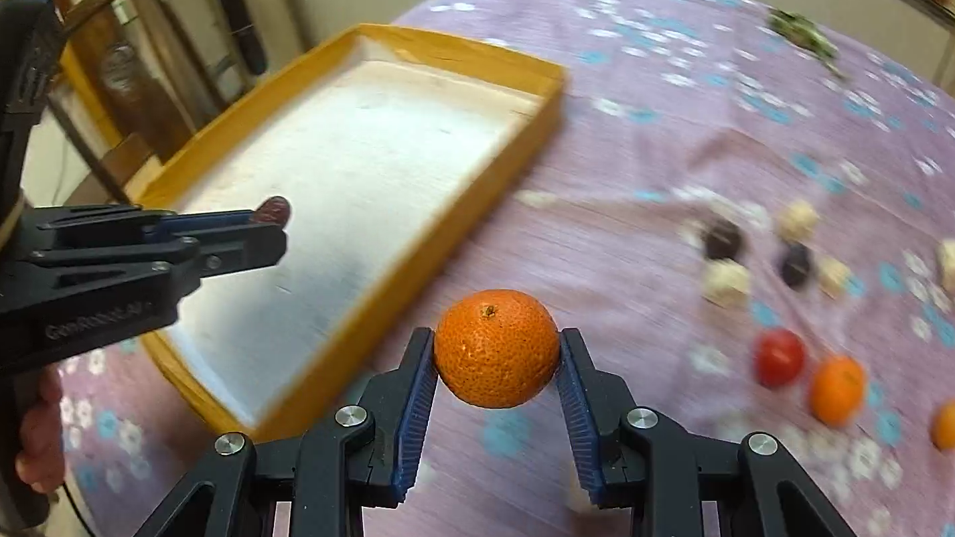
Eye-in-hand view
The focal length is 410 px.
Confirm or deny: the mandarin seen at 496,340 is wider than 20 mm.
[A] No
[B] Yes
B
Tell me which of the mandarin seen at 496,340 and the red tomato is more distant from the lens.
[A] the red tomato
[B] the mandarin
A
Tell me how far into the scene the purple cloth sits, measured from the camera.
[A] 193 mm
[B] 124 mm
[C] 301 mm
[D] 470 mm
C
